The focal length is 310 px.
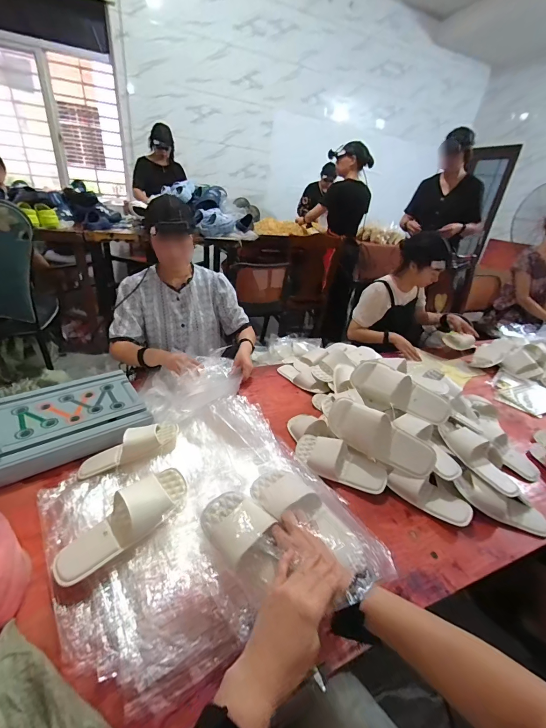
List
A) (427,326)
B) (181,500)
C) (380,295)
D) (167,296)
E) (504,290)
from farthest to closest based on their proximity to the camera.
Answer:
(504,290)
(427,326)
(380,295)
(167,296)
(181,500)

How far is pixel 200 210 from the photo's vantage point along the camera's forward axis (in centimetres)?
185.9

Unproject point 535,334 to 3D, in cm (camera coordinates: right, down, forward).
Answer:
(134.4, -14.9, 158.8)

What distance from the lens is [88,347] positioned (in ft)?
7.396

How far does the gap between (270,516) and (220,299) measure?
2.910 ft

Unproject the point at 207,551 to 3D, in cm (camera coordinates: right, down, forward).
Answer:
(-11.4, 32.6, 54.1)

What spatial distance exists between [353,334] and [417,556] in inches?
38.50

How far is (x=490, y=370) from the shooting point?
1.321 meters

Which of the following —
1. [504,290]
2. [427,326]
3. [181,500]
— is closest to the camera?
[181,500]

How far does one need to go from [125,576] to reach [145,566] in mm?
37

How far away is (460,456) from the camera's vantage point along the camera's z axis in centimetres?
78.8

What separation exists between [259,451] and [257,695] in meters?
0.444

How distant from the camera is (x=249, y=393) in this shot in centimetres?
107.9

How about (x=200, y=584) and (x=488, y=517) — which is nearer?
(x=200, y=584)

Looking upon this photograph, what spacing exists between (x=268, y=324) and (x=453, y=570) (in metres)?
1.869

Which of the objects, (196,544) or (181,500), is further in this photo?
(181,500)

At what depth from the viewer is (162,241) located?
103.8cm

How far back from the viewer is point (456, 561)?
639mm

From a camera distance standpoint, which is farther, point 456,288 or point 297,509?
point 456,288

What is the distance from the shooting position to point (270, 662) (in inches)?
12.24

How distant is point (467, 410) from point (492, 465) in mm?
235

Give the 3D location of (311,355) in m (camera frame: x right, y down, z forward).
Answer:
(0.146, -0.031, 1.186)

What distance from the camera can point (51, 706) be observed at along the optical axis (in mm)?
407
